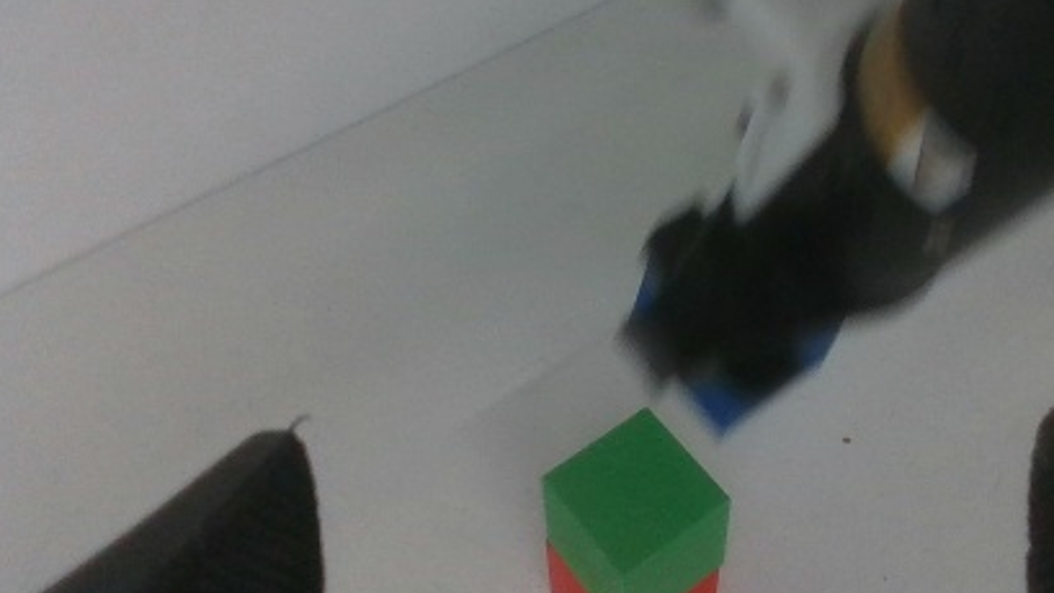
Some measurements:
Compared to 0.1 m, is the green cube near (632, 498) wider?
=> no
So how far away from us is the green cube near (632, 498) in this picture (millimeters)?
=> 430 mm.
